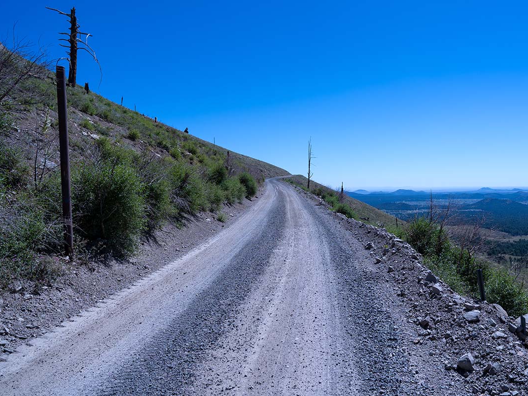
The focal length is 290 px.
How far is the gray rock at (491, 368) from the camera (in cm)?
367.8
